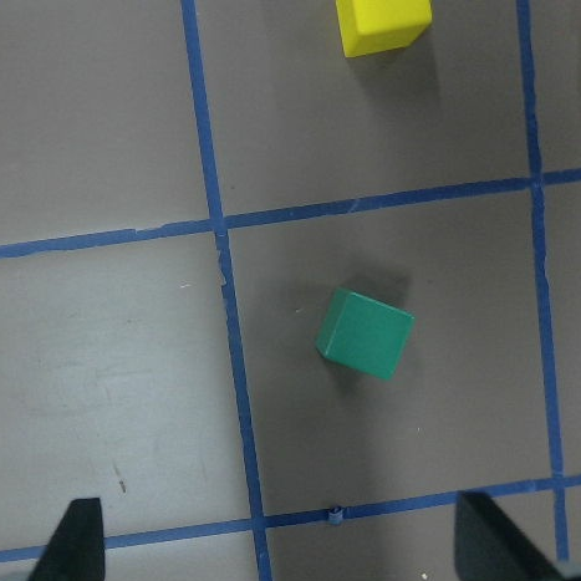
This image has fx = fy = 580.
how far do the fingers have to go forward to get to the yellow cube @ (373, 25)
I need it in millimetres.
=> 239 millimetres
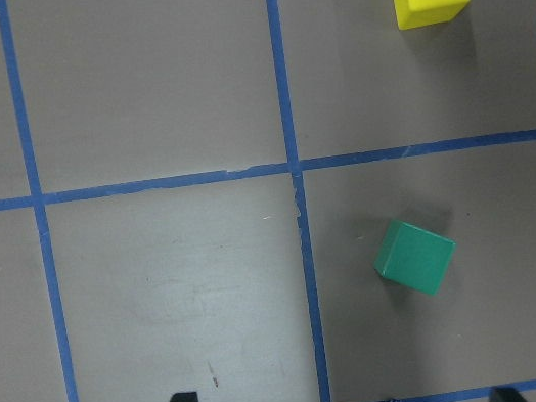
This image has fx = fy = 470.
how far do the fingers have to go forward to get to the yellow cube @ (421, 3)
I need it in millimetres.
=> 239 millimetres
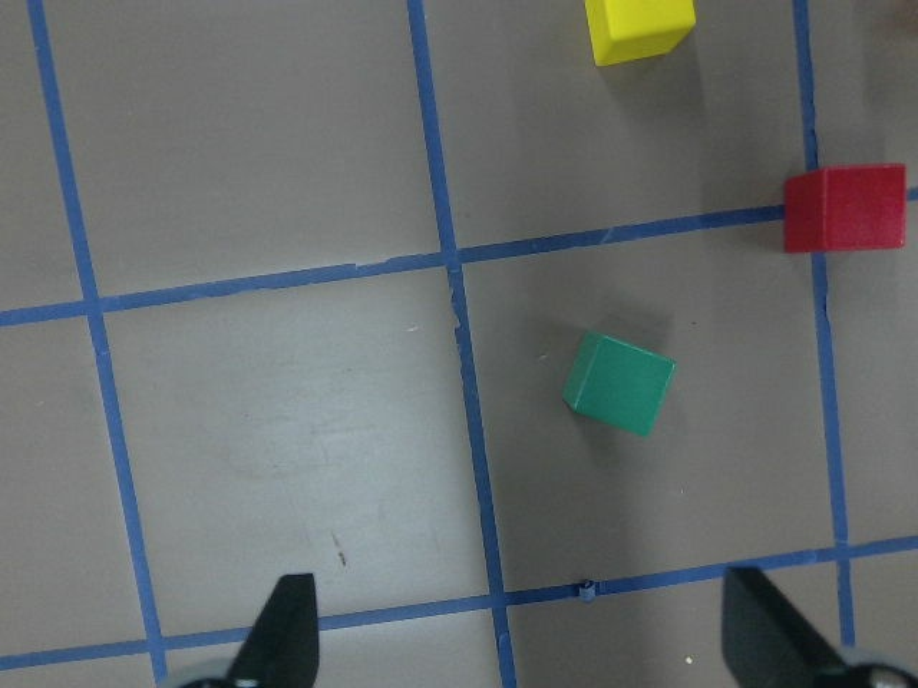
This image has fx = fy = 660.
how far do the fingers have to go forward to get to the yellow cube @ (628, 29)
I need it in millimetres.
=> 240 millimetres
